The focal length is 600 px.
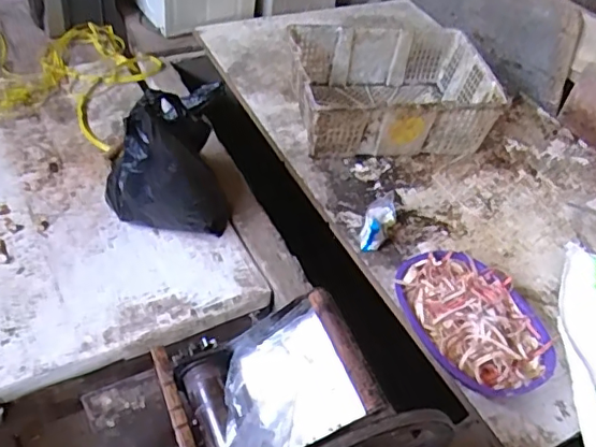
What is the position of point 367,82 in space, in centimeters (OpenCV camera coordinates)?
(19.1, -38.7, 165.7)

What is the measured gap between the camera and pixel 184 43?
1739mm

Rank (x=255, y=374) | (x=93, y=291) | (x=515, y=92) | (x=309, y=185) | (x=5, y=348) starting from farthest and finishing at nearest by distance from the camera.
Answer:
(x=515, y=92)
(x=309, y=185)
(x=93, y=291)
(x=5, y=348)
(x=255, y=374)

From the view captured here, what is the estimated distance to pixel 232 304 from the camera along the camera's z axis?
3.705ft

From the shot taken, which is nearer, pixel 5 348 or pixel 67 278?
pixel 5 348

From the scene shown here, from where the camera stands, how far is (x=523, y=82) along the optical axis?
174.8 cm

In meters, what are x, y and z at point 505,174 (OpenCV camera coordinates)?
(0.500, -0.118, 1.459)

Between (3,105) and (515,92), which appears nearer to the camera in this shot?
(3,105)

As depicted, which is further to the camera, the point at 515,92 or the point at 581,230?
the point at 515,92

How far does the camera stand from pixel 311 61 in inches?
62.35

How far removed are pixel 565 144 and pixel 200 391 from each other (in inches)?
49.55

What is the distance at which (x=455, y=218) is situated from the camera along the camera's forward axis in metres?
1.329

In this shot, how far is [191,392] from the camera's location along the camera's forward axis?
0.728 m

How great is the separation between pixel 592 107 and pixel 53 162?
1352mm

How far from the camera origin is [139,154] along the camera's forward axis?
113.7 cm

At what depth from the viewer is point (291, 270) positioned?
121.4 centimetres

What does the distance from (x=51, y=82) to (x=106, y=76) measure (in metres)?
0.139

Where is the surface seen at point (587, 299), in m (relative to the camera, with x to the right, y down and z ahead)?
(0.504, 0.132, 1.049)

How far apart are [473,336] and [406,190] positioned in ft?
1.508

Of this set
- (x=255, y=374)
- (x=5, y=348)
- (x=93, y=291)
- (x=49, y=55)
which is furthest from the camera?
(x=49, y=55)

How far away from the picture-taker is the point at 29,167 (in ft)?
4.324

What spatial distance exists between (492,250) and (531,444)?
1.416 feet

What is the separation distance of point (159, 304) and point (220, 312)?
0.112m
